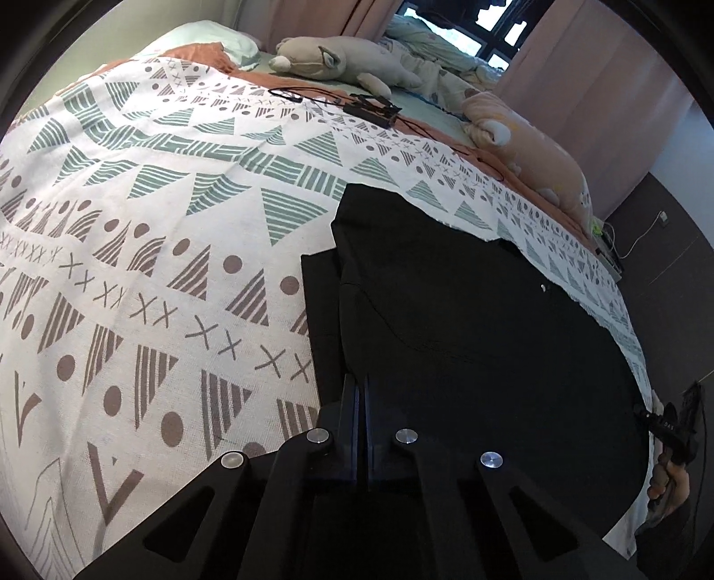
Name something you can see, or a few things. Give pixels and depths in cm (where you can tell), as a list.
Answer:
- pillow (210,31)
- patterned bedspread (156,222): 17.2 cm
- charger (370,106)
- grey plush toy (338,58)
- peach plush toy (522,138): 64.3 cm
- large black garment (469,312): 22.7 cm

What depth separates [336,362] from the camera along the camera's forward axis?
0.16 metres

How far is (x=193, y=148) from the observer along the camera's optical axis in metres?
0.24

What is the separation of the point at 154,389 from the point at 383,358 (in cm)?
13.8

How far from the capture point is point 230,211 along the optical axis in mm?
208

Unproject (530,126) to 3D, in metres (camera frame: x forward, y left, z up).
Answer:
(0.675, -0.618, 0.662)

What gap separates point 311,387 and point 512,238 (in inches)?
16.31

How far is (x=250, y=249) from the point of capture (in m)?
0.20

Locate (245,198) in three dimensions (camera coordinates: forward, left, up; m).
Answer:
(0.223, 0.103, 0.103)

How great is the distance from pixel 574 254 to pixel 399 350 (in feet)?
2.17

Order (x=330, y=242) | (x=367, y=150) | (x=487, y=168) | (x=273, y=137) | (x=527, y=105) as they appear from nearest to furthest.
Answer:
(x=330, y=242) < (x=273, y=137) < (x=367, y=150) < (x=487, y=168) < (x=527, y=105)

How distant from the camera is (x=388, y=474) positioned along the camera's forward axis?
0.07 meters

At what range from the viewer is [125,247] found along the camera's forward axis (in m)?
0.15

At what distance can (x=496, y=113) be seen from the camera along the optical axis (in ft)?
2.20

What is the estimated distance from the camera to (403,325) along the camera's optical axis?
0.636 ft

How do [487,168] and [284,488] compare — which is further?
[487,168]

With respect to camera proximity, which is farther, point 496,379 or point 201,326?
point 496,379

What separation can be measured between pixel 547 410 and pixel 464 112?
112.5 centimetres
